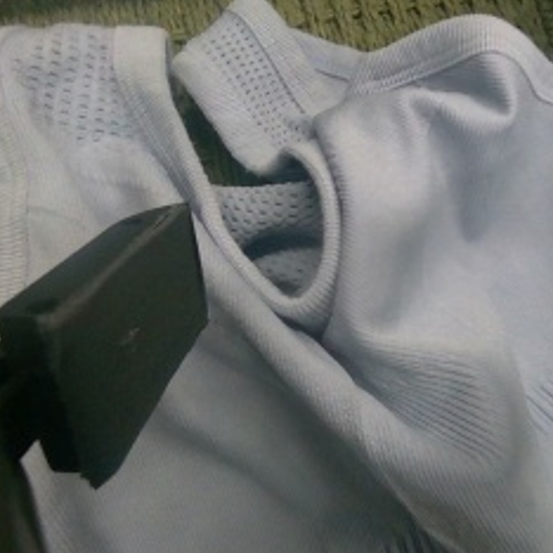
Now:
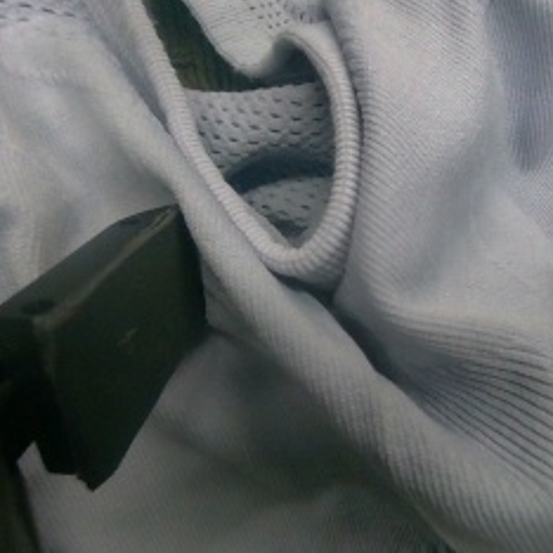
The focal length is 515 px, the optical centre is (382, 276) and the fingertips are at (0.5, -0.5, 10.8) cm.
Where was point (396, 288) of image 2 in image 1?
[368, 322]
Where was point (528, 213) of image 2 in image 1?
[470, 273]
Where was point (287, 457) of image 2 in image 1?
[286, 465]
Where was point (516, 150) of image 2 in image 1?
[459, 226]
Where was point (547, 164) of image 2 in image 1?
[484, 236]
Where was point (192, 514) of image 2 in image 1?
[207, 516]
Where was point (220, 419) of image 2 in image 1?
[234, 434]
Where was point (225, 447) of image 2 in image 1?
[237, 457]
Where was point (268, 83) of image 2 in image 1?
[273, 181]
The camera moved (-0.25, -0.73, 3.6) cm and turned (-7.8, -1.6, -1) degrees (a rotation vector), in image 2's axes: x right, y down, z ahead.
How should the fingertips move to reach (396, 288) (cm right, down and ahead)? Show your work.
Same point in image 1: (368, 322)
Lens distortion: small
Without the rotation = (368, 322) rotated by (7.8, 1.6, 1) degrees = (382, 252)
Disparity in y = 252 - 288 = -36 px
Pixels from centre = 252 - 276 = -24 px
Depth = (focal length × move down - pixels from centre × move ahead) / disparity = (515 × (-0.73) - (-24) × 3.6) / (-36) = (-375.95 - (-86.4)) / (-36) = -289.55 / (-36) = 8.0 cm
Right of the camera = (x - centre x) × depth / focal length = (396 - 382) × 8.0 / 515 = 0.2 cm
Down from the camera = (y - centre y) × depth / focal length = (288 - 276) × 8.0 / 515 = 0.2 cm
From the fingertips = (right, down, depth) - fingertips = (0.2, 0.2, 8.0) - (0.5, -0.5, 10.8) = (-0.3, 0.7, -2.8) cm
Is that point where the fingertips would close? maybe
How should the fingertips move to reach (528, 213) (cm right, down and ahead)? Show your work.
Same point in image 1: (470, 273)
Lens distortion: small
Without the rotation = (470, 273) rotated by (7.8, 1.6, 1) degrees = (487, 204)
Disparity in x = 487 - 528 = -41 px
Pixels from centre = 487 - 382 = 105 px
Depth = (focal length × move right - pixels from centre × move ahead) / disparity = (515 × (-0.25) - 105 × 3.6) / (-41) = (-128.75 - 378) / (-41) = -506.75 / (-41) = 12.4 cm
Right of the camera = (x - centre x) × depth / focal length = (528 - 382) × 12.4 / 515 = 3.5 cm
Down from the camera = (y - centre y) × depth / focal length = (213 - 276) × 12.4 / 515 = -1.5 cm
From the fingertips = (right, down, depth) - fingertips = (3.5, -1.5, 12.4) - (0.5, -0.5, 10.8) = (3.0, -1.0, 1.6) cm
Is that point where the fingertips would close? no
